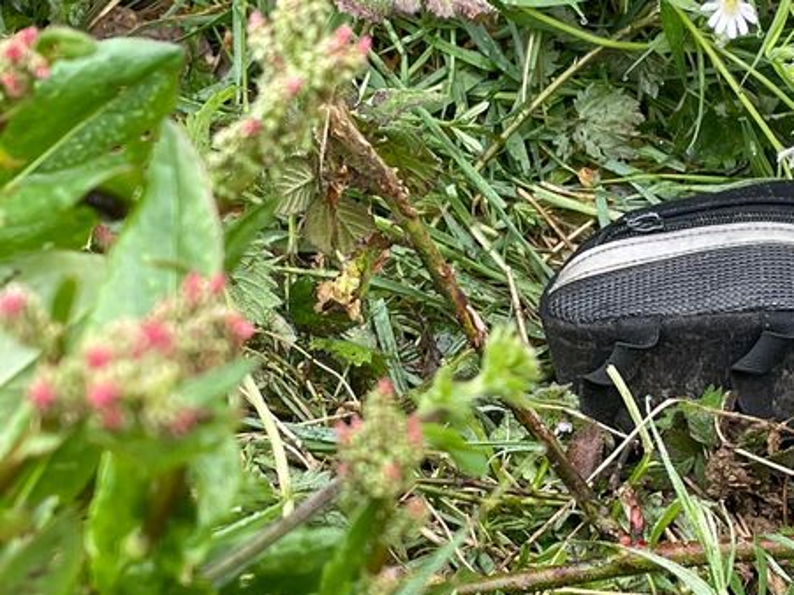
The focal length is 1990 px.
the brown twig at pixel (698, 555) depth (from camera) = 877 mm
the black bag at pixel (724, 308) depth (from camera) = 977 mm
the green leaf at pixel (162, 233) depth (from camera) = 520 mm
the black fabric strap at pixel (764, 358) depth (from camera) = 969 mm
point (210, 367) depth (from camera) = 481 mm
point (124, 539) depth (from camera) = 513 mm
